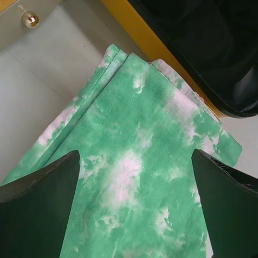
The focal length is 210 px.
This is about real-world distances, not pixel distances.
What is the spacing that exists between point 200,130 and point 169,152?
0.05 m

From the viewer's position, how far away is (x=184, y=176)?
0.27m

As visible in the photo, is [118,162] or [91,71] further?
[91,71]

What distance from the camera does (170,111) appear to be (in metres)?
0.25

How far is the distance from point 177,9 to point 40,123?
1.003 feet

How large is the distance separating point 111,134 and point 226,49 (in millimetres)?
285

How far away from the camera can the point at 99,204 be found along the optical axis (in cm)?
24.0

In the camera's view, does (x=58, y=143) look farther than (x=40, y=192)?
Yes

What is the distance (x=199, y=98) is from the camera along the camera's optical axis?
0.837 ft

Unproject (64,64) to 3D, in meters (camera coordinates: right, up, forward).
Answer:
(-0.115, 0.115, 0.380)

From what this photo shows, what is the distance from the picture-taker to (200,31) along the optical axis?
0.37 meters

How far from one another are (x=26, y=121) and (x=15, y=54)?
116mm

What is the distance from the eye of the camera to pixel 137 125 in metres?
0.25

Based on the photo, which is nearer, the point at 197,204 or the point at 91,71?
the point at 197,204

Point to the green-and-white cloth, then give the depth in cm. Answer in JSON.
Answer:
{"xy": [132, 161], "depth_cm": 25.5}

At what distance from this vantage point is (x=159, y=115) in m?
0.25

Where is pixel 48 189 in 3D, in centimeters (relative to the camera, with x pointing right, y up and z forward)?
(-3.8, -2.9, 9.9)

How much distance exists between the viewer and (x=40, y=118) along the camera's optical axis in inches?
14.46
